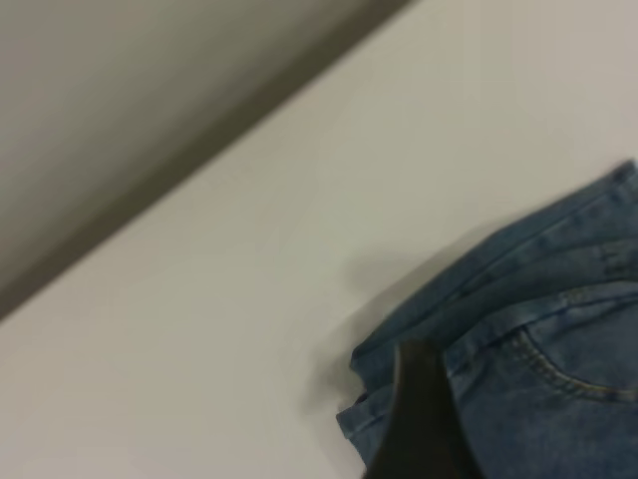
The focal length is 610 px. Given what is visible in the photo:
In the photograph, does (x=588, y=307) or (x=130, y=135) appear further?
(x=130, y=135)

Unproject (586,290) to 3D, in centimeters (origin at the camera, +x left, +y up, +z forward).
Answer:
(-15.8, -2.7, 37.3)

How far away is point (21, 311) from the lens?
448mm

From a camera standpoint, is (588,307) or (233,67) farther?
(233,67)

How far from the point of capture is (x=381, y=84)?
441mm

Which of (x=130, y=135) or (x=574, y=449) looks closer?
(x=574, y=449)

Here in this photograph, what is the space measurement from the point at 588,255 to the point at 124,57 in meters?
0.33

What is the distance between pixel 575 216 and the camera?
385 mm

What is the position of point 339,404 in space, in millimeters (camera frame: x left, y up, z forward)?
(-10, -106, 410)

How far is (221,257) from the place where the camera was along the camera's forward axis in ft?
1.44

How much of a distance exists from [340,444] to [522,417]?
119mm

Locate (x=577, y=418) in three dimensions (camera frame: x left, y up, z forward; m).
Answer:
(-0.148, -0.101, 0.362)

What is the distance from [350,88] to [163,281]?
0.19 metres

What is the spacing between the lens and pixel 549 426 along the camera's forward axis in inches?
14.38

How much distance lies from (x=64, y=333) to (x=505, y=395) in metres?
0.31

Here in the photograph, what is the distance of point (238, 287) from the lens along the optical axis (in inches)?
16.99

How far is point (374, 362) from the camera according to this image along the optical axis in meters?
0.40

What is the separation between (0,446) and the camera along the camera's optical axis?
43.6cm

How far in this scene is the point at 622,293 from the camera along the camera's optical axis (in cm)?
37.1

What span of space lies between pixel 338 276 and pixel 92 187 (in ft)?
0.75

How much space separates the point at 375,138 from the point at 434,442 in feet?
1.20
